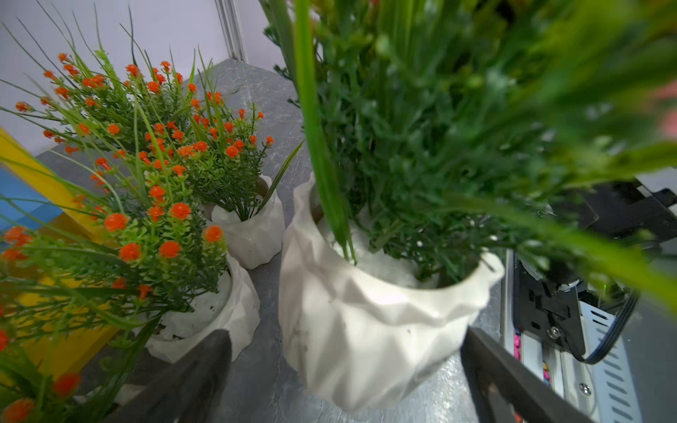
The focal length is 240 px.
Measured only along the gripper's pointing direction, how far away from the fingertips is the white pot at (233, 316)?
Estimated 81mm.
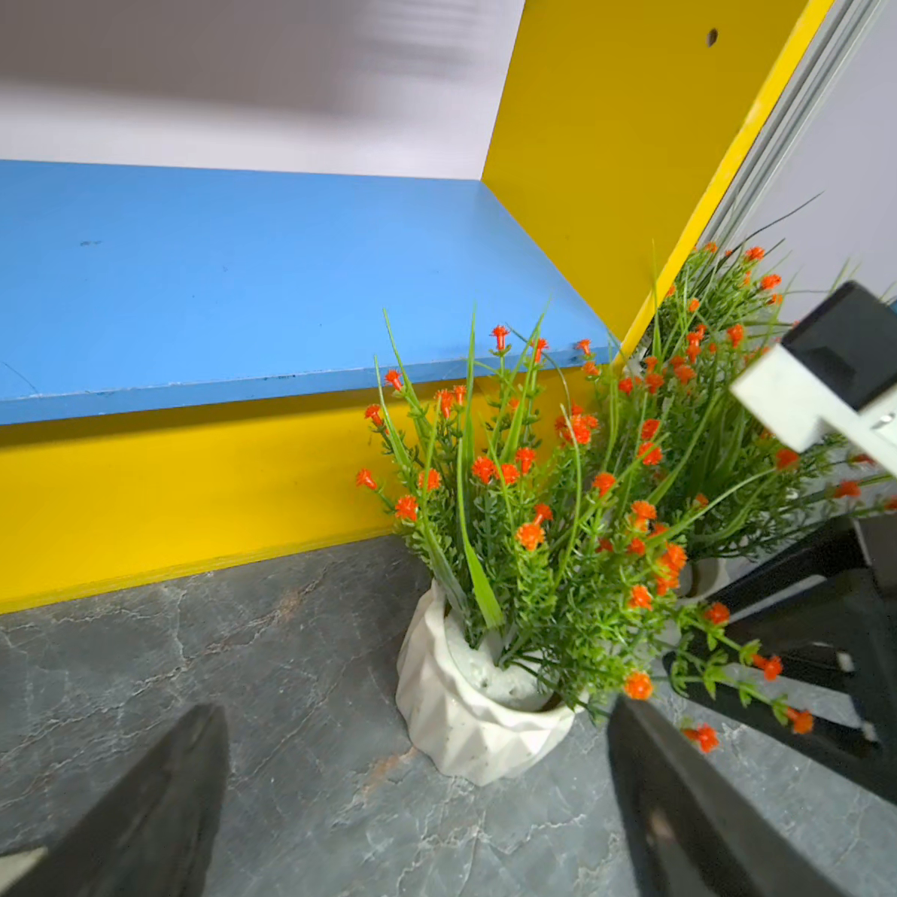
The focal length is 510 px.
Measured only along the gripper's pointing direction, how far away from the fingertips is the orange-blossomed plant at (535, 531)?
Estimated 72mm.
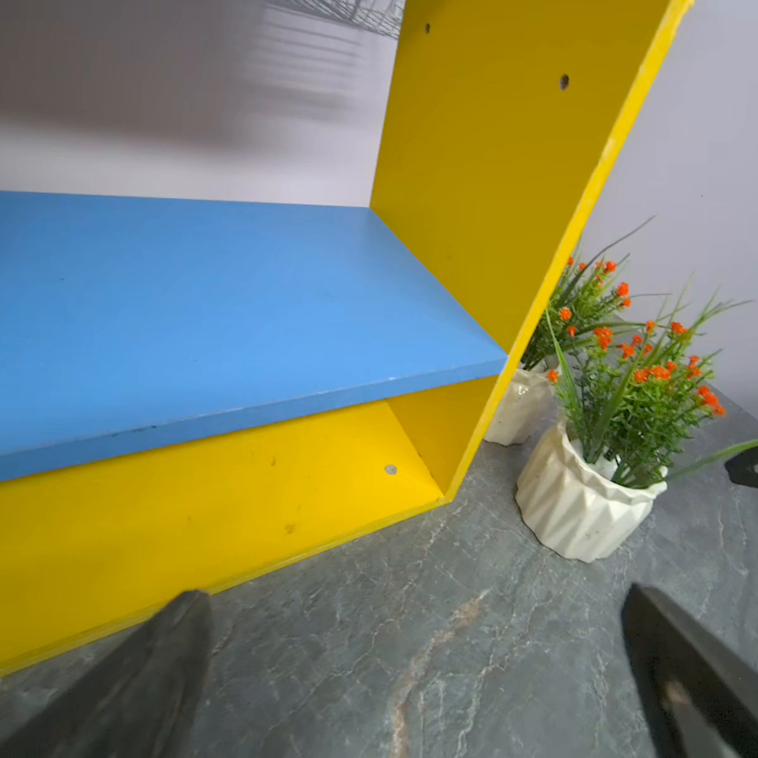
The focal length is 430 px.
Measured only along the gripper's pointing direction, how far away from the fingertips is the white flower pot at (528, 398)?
Estimated 266mm.
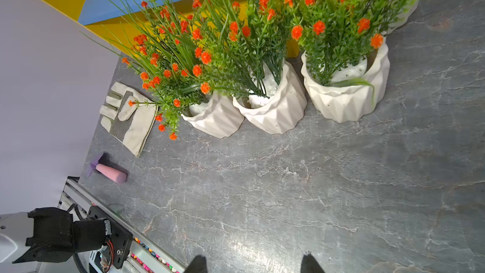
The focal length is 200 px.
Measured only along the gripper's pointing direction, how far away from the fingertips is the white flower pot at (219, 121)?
Estimated 235mm.
